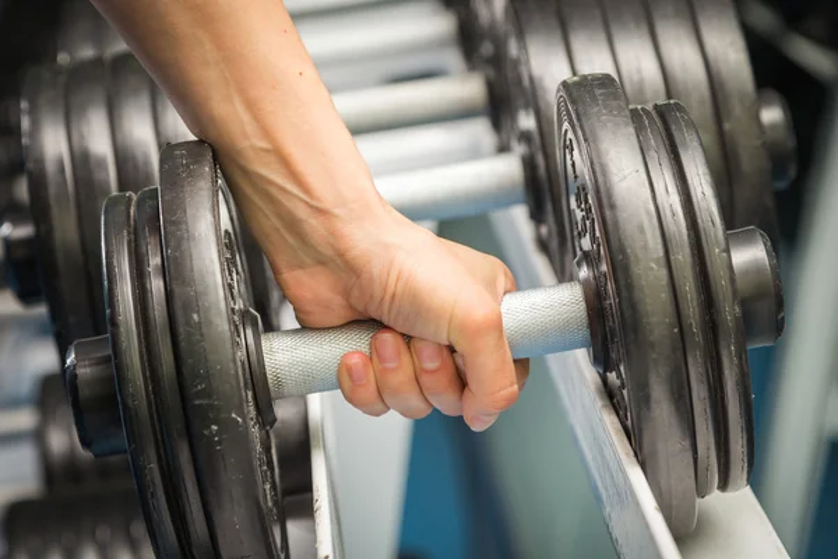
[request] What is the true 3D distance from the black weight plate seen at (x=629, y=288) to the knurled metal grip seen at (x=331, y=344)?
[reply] The Euclidean distance from the black weight plate seen at (x=629, y=288) to the knurled metal grip seen at (x=331, y=344) measures 13.9 cm.
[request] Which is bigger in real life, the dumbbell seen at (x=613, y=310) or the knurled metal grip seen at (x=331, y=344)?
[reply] Size-wise, of the dumbbell seen at (x=613, y=310) and the knurled metal grip seen at (x=331, y=344), the bigger one is the dumbbell.
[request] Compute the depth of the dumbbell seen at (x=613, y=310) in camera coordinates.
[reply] The camera's distance to the dumbbell seen at (x=613, y=310) comes out to 58.0 cm.
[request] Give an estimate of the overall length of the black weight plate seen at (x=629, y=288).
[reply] Along its longest axis, the black weight plate seen at (x=629, y=288) measures 19.4 cm.
